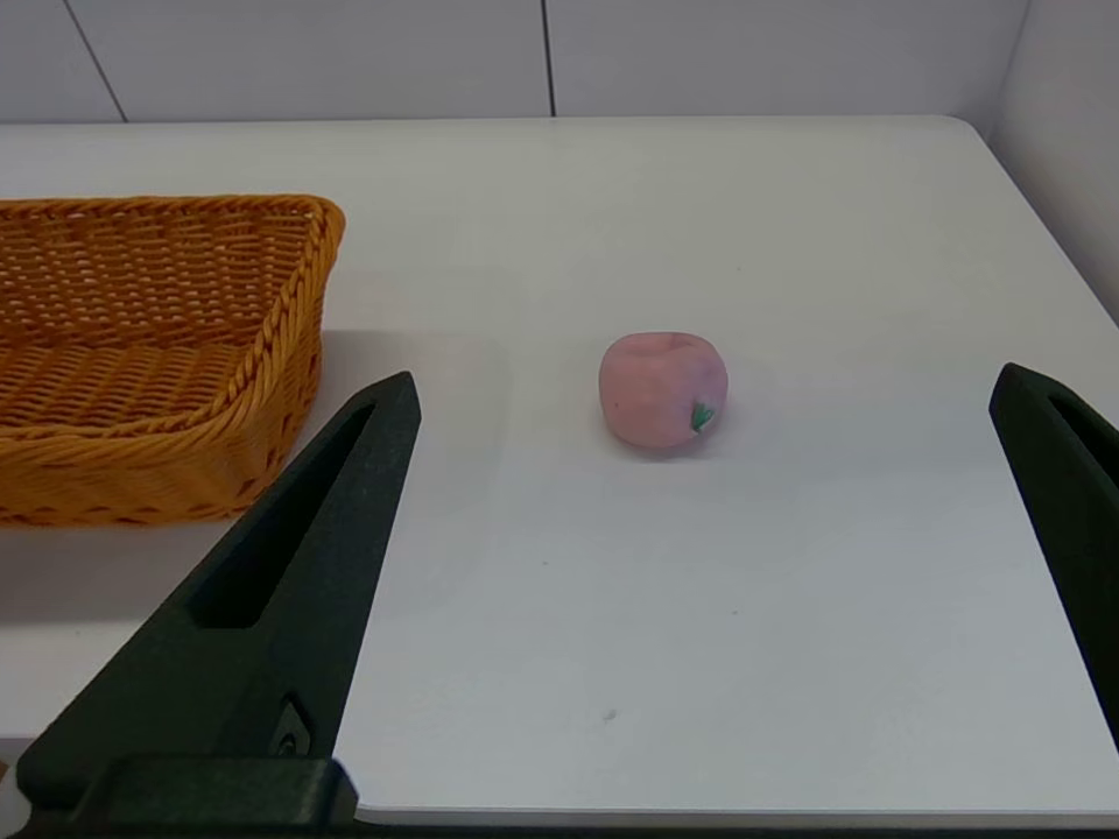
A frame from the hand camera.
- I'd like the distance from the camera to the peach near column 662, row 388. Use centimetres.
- around 36 centimetres
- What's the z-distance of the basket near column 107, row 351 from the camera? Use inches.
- around 18 inches
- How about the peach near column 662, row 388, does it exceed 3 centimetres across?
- yes
